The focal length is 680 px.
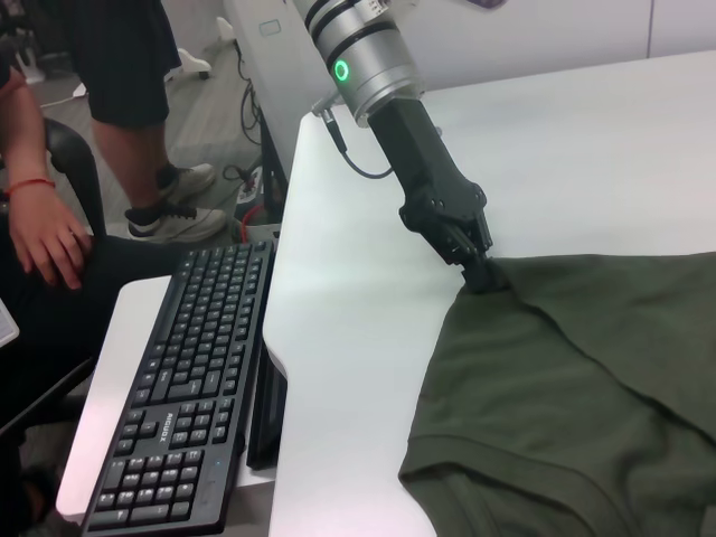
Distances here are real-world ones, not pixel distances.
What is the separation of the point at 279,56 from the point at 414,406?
134.5 cm

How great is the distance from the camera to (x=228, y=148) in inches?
91.33

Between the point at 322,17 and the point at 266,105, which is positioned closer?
the point at 322,17

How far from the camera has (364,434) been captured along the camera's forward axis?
1.298ft

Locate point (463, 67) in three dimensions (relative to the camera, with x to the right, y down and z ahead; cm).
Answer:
(11.1, -22.9, 76.3)

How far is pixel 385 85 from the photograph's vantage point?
43.6 centimetres

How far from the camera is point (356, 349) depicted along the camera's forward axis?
45.2 centimetres

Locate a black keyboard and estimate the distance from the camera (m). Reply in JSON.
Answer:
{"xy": [179, 380], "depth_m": 0.703}

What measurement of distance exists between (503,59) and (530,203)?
27.4 centimetres

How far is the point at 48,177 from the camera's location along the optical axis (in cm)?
107.0

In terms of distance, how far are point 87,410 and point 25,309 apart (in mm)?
369

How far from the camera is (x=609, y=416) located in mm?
373

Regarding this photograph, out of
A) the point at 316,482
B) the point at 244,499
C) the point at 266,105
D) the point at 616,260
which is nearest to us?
the point at 316,482

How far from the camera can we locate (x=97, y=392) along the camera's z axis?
30.27 inches

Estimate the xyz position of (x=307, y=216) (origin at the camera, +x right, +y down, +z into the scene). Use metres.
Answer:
(-0.050, -0.049, 0.596)

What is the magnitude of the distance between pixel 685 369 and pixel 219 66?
2.898m

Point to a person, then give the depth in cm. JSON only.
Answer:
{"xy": [67, 224], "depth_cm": 103.8}

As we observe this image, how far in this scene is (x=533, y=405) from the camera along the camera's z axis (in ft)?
1.267

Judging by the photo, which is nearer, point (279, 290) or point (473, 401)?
point (473, 401)
